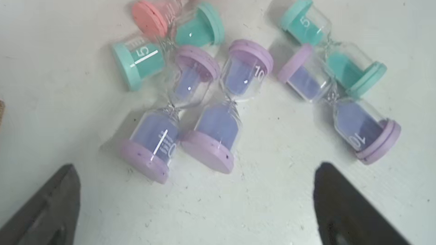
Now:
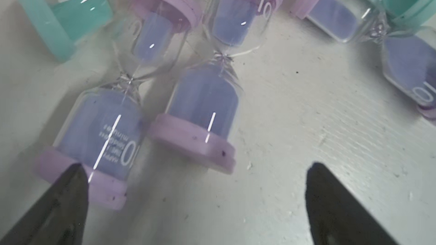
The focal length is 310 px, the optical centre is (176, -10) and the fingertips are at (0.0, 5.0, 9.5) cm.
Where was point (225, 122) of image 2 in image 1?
[229, 139]
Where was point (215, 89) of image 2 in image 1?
[225, 121]
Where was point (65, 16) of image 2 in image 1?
[139, 63]
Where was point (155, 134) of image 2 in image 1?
[188, 140]
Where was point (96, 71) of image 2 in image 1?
[149, 101]
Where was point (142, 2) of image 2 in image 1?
[184, 60]
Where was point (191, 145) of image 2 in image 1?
[209, 149]
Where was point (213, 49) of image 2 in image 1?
[225, 96]
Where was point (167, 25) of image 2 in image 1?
[197, 76]
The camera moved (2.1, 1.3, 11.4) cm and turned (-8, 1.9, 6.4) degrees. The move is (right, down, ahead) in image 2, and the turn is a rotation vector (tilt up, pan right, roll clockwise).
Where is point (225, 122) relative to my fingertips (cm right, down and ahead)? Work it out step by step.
Same point in image 1: (229, 139)
Lens distortion: small, but non-square pixels can throw off triangulation
Estimated depth ~ 14.1 cm
Right of the camera ~ 2.2 cm
Down from the camera ~ 5.6 cm
From the fingertips = (right, down, depth) - fingertips = (2.2, 5.6, 14.1) - (0.0, 5.0, 9.5) = (2.2, 0.6, 4.6) cm
If I closed now, would that point be between the fingertips? no
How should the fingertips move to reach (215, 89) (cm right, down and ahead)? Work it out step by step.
Same point in image 1: (225, 121)
Lens distortion: small, but non-square pixels can throw off triangulation
Estimated depth ~ 14.6 cm
Right of the camera ~ 1.8 cm
Down from the camera ~ 4.4 cm
From the fingertips = (right, down, depth) - fingertips = (1.8, 4.4, 14.6) - (0.0, 5.0, 9.5) = (1.8, -0.6, 5.1) cm
If I closed now, would that point be between the fingertips? no
